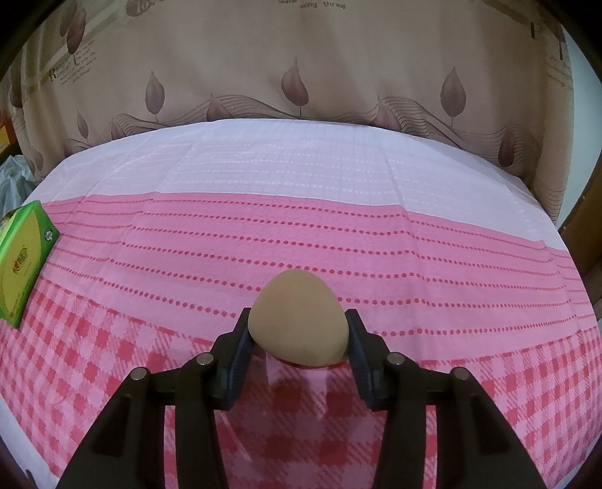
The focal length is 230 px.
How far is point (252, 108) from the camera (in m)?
0.32
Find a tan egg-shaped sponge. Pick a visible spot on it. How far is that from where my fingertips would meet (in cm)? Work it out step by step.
Where the fingertips would meet: at (302, 317), depth ≈ 12.9 cm
Tan egg-shaped sponge: at (297, 321), depth ≈ 8.7 cm
Forward = object depth - fingertip depth = 8.7 - 12.9 = -4.2 cm
Right of the fingertips ≈ -0.2 cm
Down from the fingertips ≈ -1.0 cm
Distance = √(forward² + right² + down²) = √((-4.2)² + (-0.2)² + (-1.0)²) = 4.3 cm
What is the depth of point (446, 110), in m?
0.28
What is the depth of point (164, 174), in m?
0.23
